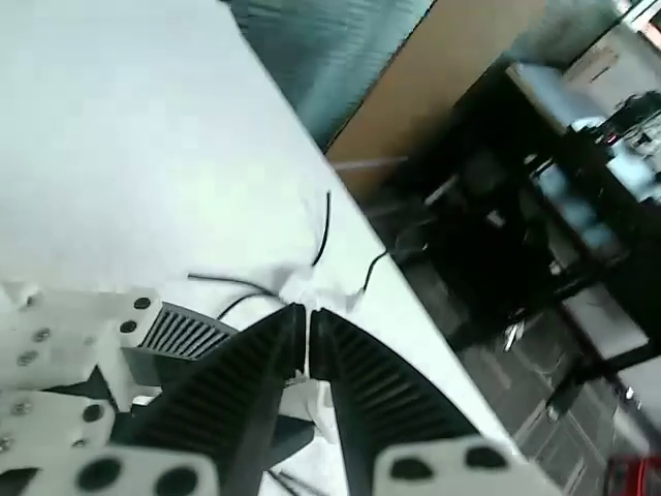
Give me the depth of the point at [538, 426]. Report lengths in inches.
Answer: 68.9
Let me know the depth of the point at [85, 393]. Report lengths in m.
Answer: 0.154
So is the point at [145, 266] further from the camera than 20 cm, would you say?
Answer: yes
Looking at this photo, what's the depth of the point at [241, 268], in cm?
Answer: 48.7
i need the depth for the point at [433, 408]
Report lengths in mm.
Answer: 91
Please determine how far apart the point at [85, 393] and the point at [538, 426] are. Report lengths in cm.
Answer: 192.6
